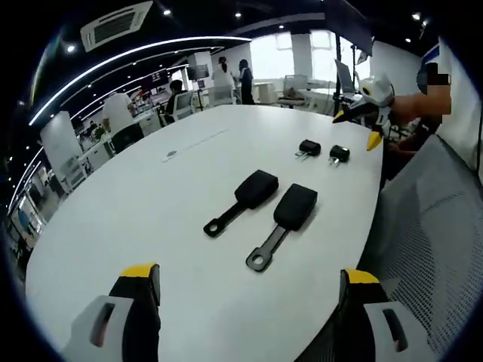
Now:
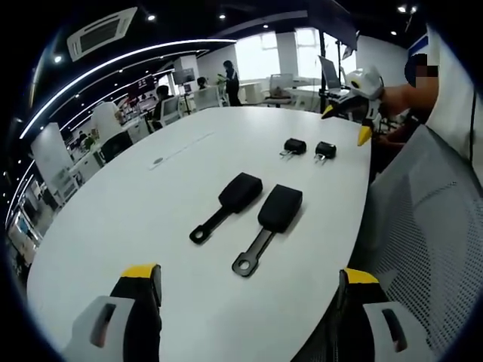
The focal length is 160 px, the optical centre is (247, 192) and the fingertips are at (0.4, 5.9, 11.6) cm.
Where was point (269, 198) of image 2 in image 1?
[284, 197]
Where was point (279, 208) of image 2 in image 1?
[294, 207]
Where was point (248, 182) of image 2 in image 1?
[265, 179]
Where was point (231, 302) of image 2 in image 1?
[242, 296]
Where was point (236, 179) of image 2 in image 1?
[253, 176]
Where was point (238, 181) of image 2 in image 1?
[254, 178]
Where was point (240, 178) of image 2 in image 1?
[256, 175]
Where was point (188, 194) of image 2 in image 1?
[202, 189]
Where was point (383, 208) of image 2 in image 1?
[391, 214]
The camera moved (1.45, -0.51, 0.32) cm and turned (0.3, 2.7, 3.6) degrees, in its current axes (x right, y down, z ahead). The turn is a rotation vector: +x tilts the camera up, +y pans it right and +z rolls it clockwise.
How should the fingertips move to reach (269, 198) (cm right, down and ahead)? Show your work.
Match in image 1: (284, 197)
Lens distortion: small
With the camera's turn undone = (284, 197) rotated by (-0.3, -2.7, -3.6) degrees = (276, 196)
Disparity in x = 276 - 269 = 7 px, too small to triangulate
Depth ≈ 24.9 cm
Right of the camera = (x - centre x) × depth / focal length = (269 - 247) × 24.9 / 160 = 3.4 cm
Down from the camera = (y - centre y) × depth / focal length = (198 - 192) × 24.9 / 160 = 0.9 cm
From the fingertips = (right, down, depth) - fingertips = (3.4, 0.9, 24.9) - (0.4, 5.9, 11.6) = (3.0, -5.0, 13.3) cm
Between the fingers? no
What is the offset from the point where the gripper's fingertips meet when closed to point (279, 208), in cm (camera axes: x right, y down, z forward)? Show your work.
Match in image 1: (294, 207)
Lens distortion: small
With the camera's turn undone = (294, 207) rotated by (-0.3, -2.7, -3.6) degrees = (287, 205)
Disparity in x = 287 - 279 = 8 px, too small to triangulate
Depth ≈ 23.3 cm
Right of the camera ≈ 4.7 cm
Down from the camera ≈ 2.5 cm
From the fingertips = (right, down, depth) - fingertips = (4.7, 2.5, 23.3) - (0.4, 5.9, 11.6) = (4.3, -3.4, 11.7) cm
Between the fingers? no
